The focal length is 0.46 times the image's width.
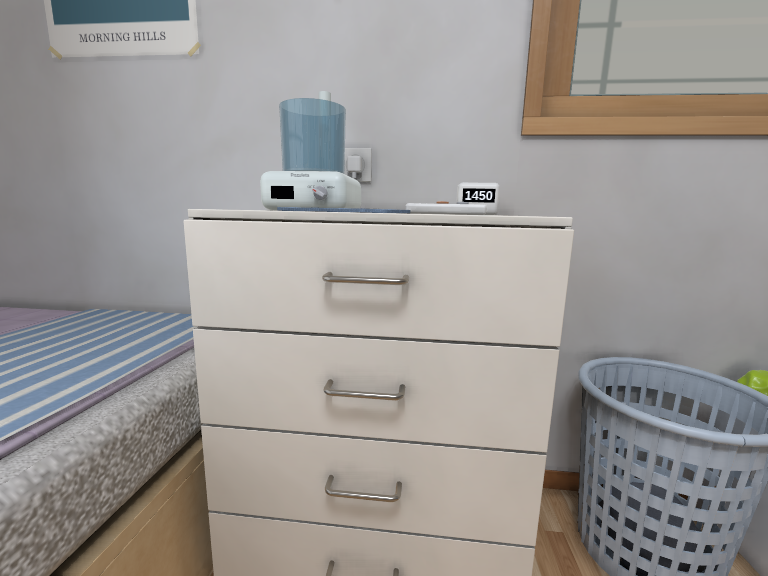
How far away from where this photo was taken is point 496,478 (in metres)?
0.618

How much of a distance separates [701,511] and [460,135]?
0.924 meters

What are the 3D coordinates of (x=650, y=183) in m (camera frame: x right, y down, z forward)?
(0.648, -0.254, 0.899)

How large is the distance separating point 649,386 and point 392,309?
0.815 metres

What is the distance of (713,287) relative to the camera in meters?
0.929

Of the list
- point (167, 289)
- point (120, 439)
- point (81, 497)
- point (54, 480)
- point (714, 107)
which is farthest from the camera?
point (167, 289)

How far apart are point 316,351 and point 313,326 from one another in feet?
0.141

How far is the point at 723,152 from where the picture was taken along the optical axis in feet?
2.850

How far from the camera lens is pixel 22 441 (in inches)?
19.04

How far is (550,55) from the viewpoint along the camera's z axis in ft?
2.957

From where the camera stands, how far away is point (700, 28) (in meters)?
0.869

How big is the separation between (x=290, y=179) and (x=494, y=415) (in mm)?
549

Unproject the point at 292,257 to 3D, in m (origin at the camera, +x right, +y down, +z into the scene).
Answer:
(-0.144, -0.048, 0.581)

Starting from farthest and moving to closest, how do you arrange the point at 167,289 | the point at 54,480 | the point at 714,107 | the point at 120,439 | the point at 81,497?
1. the point at 167,289
2. the point at 714,107
3. the point at 120,439
4. the point at 81,497
5. the point at 54,480

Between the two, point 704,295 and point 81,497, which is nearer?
point 81,497

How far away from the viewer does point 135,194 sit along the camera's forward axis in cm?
104.7

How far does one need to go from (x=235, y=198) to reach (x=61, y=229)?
0.555 m

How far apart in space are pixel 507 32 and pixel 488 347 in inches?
30.04

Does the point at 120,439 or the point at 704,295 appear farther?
the point at 704,295

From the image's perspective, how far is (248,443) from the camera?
65.7cm

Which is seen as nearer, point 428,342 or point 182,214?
point 428,342

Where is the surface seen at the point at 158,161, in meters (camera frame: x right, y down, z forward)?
(-0.623, -0.349, 1.021)

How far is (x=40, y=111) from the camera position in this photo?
1.030 m
